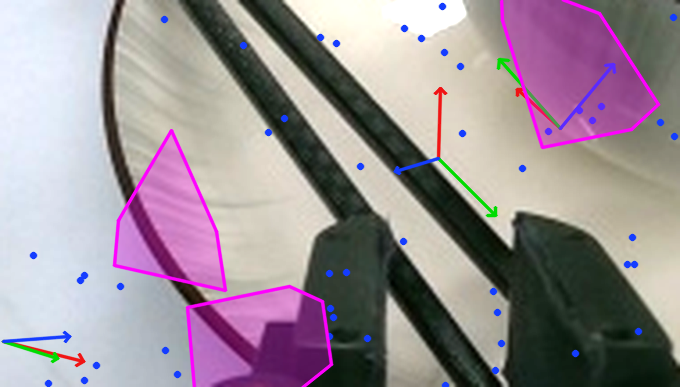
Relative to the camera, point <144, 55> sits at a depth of 0.150 m.
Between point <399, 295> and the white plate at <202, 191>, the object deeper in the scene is the white plate at <202, 191>.
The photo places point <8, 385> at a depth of 0.143 m.
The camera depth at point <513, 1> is 0.110 m.
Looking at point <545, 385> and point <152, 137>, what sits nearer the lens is point <545, 385>.
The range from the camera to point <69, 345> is 0.147 m.
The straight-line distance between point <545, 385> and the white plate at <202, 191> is 0.080 m.
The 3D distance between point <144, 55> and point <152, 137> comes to 0.019 m.
